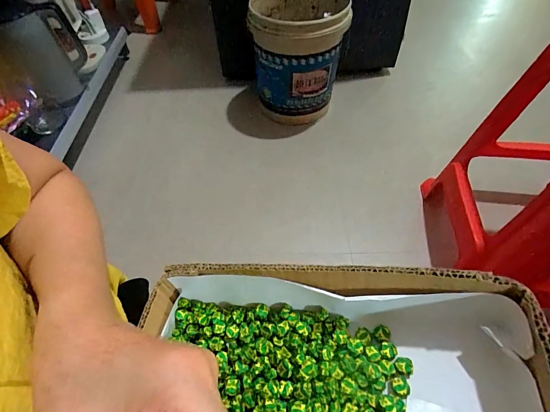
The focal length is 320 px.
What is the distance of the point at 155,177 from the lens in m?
0.997

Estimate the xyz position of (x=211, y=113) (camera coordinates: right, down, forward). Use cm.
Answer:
(-22.4, -32.2, 108.7)

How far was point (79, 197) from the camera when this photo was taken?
10.33 inches

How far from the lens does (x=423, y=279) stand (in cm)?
22.9

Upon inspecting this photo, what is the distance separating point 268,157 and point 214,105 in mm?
302

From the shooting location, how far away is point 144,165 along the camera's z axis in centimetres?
101.5

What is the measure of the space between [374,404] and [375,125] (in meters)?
0.869

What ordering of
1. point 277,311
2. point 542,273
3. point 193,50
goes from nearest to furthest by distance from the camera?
point 277,311 → point 542,273 → point 193,50

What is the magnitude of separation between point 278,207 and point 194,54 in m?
0.835

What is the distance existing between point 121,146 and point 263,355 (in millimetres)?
991

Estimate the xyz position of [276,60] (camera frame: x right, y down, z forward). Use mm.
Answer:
(0, -390, 851)

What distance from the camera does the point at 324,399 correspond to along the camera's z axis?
23.5 cm

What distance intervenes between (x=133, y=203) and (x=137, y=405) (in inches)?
38.04

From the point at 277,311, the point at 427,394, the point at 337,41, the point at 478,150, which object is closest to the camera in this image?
the point at 427,394

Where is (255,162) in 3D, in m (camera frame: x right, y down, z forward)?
(-0.062, -0.134, 0.965)

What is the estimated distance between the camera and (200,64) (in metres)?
1.333

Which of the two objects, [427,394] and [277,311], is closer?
[427,394]

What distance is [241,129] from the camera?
3.520 feet

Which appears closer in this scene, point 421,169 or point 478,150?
point 478,150

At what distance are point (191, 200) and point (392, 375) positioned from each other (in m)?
0.819

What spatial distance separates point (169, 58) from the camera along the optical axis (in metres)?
1.344

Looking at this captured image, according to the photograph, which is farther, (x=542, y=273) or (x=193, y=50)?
(x=193, y=50)

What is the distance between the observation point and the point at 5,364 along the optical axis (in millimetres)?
145
